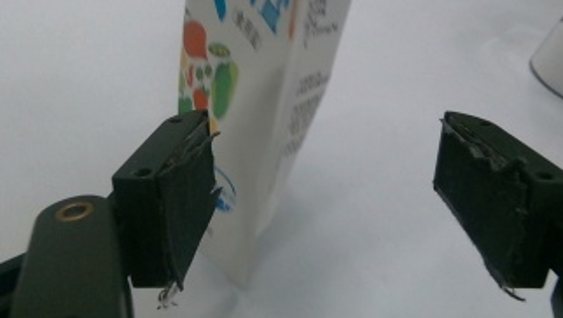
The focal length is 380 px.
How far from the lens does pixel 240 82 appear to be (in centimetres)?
11.7

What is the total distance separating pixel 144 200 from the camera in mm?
71

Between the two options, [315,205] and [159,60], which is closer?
[315,205]

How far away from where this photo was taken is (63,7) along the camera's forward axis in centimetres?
25.7

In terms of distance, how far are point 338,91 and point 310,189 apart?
85 millimetres

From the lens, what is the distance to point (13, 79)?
0.679 feet

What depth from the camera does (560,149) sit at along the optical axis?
0.25m

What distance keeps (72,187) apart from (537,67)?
0.34 metres

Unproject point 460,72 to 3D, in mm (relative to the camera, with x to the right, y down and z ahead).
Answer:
(142, -68, 290)

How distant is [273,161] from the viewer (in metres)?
0.12

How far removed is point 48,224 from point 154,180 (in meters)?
0.02

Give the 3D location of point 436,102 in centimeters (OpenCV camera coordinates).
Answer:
(10.9, -4.0, 25.9)

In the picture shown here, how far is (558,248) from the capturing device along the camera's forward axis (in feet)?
0.23

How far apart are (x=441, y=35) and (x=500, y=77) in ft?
0.21

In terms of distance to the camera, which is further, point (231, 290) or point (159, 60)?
point (159, 60)

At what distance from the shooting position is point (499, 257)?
7.8 centimetres

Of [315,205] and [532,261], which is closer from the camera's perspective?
[532,261]

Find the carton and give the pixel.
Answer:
(270, 69)
